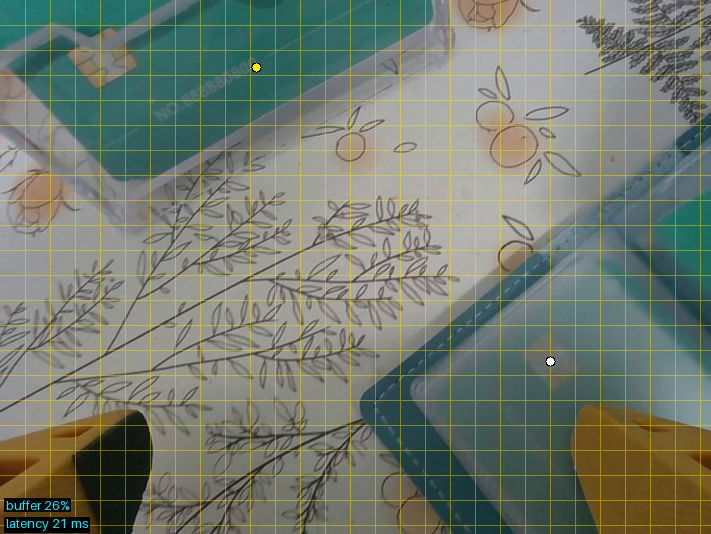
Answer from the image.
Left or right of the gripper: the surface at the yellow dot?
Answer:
left
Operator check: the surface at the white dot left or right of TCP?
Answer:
right
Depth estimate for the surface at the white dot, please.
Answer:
approximately 0.099 metres
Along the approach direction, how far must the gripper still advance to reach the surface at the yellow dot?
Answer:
approximately 0.044 metres
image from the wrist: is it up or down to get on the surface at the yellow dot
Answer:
up
